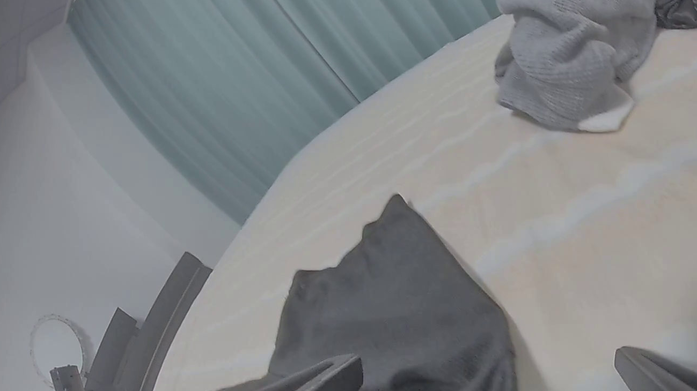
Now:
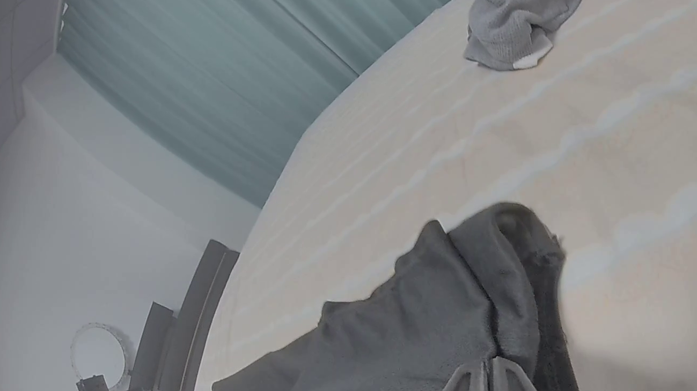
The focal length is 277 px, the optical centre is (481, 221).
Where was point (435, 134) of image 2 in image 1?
[445, 216]
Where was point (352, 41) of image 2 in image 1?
[358, 66]
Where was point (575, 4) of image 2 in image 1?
[647, 49]
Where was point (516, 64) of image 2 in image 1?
[584, 124]
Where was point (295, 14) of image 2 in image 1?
[303, 29]
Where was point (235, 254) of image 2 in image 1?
[207, 270]
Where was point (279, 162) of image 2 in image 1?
[267, 181]
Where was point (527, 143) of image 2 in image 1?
[635, 295]
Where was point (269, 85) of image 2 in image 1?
[265, 100]
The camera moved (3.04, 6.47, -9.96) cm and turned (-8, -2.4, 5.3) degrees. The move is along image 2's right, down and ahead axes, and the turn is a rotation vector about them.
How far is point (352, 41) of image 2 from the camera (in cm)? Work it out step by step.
Same point in image 1: (358, 66)
Lens distortion: too large to triangulate
Depth ≈ 121.1 cm
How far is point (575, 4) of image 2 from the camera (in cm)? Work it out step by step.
Same point in image 1: (647, 49)
Lens distortion: too large to triangulate
Depth ≈ 27.2 cm
